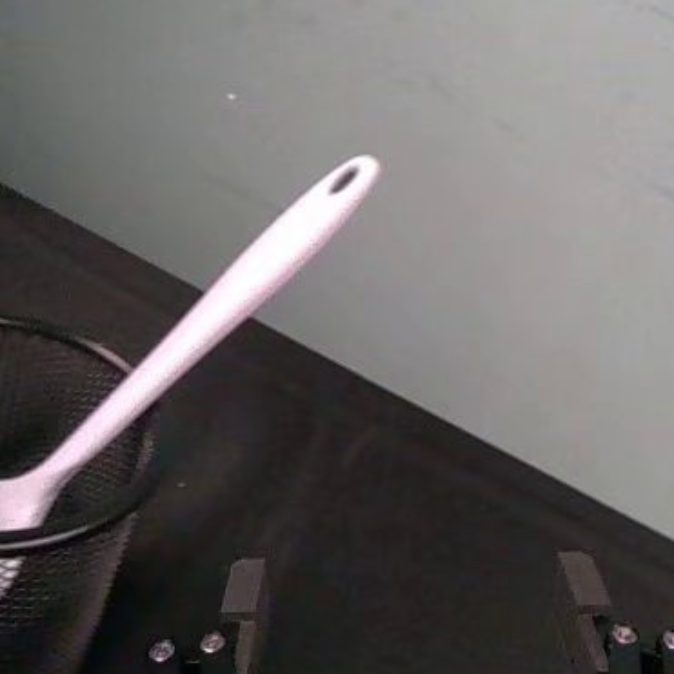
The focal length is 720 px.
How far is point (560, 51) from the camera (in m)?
0.634
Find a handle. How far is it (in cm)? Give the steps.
Pixel: (304, 227)
Edges: (45, 486), (373, 158)
Span in the image = √((373 - 45)² + (486 - 158)²) = 464 px
Actual span ≈ 13.5 cm
Depth = focal length × actual span / span in the image = 720 × 13.5 / 464 = 20.9 cm
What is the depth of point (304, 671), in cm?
28.2
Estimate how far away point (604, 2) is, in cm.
61.0
